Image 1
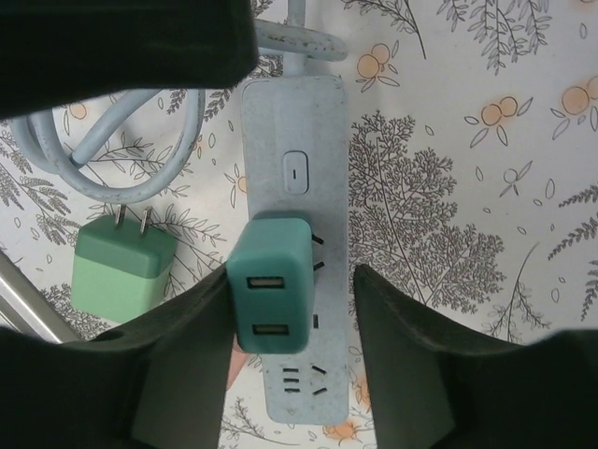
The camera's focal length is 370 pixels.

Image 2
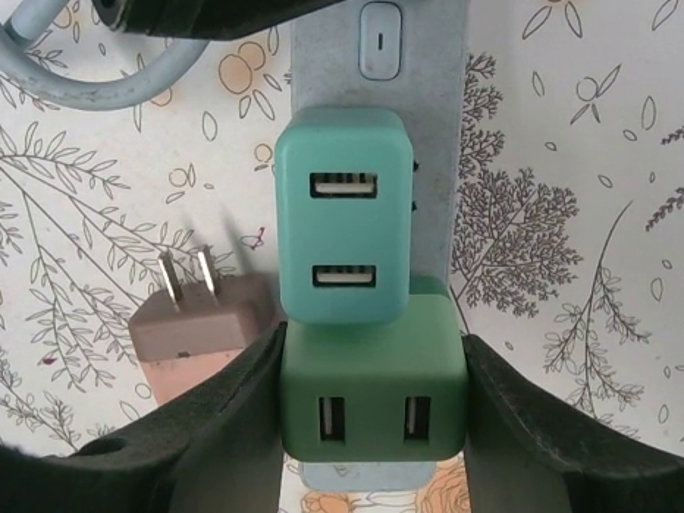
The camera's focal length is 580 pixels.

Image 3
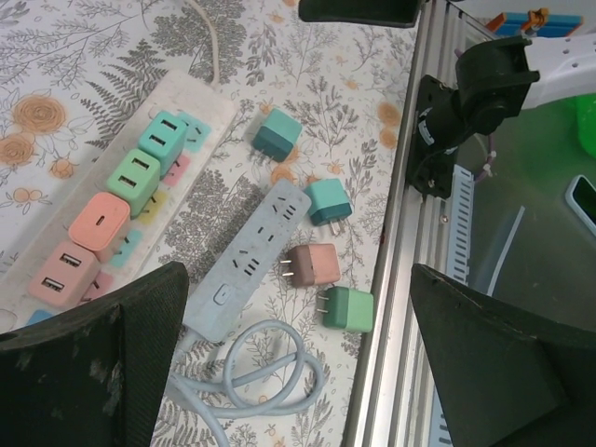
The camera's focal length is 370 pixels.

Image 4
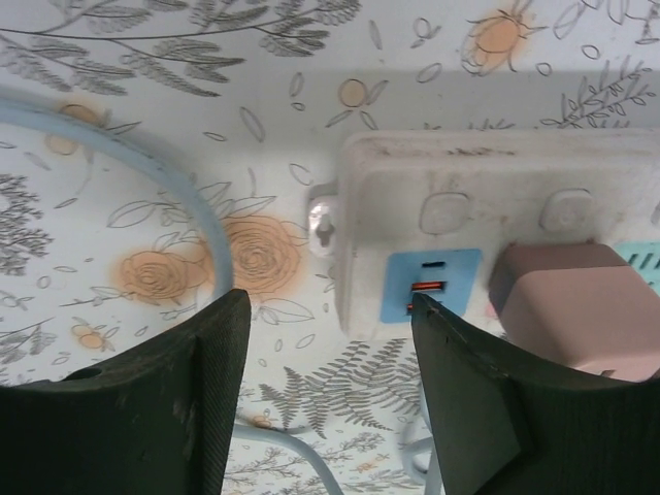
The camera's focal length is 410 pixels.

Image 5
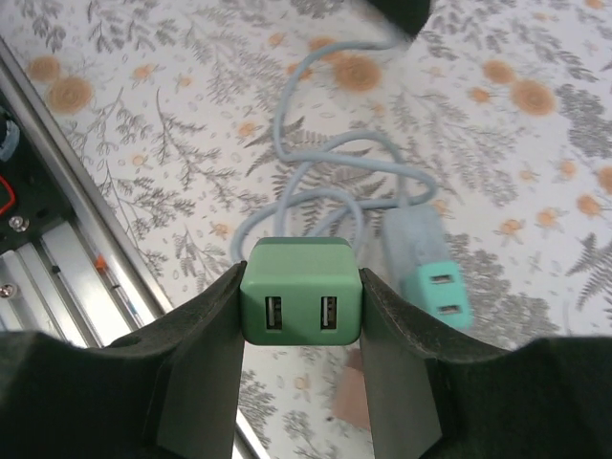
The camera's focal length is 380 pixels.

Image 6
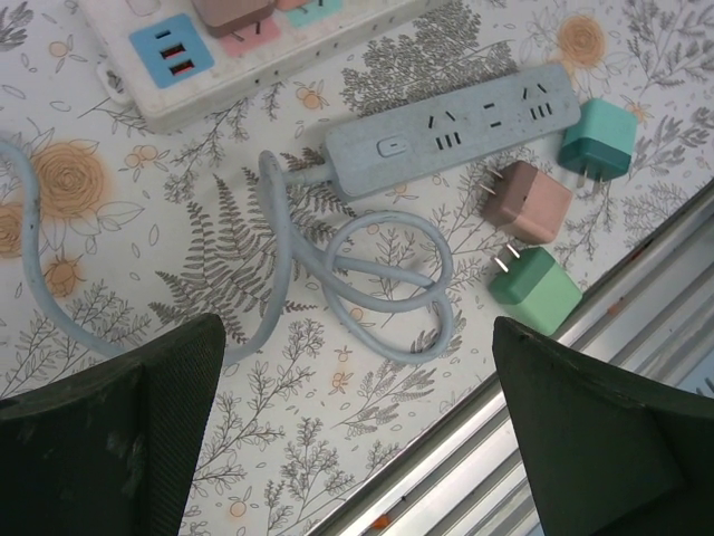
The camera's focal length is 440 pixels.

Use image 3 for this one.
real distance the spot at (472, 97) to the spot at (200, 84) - 30.0 centimetres.
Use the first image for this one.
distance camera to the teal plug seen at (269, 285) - 12.0 centimetres.
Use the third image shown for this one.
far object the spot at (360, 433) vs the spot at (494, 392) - The spot at (360, 433).
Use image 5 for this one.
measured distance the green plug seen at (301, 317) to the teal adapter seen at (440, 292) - 12.5 centimetres.
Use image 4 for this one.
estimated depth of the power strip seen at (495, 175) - 12.2 centimetres.
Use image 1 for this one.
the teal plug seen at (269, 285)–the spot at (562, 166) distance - 15.4 centimetres.
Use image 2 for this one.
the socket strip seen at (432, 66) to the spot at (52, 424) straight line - 19.2 centimetres.
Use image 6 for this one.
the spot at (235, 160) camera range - 27.2 centimetres.
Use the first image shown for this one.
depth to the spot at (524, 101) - 16.7 centimetres.
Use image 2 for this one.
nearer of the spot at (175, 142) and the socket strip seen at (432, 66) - The socket strip seen at (432, 66).
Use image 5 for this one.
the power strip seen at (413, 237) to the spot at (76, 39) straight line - 36.8 centimetres.
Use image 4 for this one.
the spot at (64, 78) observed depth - 12.3 centimetres.
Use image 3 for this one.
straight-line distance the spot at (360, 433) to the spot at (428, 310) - 29.6 centimetres.
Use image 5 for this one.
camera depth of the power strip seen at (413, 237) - 28.0 centimetres.
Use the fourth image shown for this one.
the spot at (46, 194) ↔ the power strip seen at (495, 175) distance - 15.4 centimetres.
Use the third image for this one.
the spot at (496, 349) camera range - 8.2 centimetres.
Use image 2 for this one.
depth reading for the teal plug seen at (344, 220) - 11.4 centimetres.
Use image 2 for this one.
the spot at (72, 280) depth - 20.3 centimetres.
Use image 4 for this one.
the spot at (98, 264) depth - 16.4 centimetres.
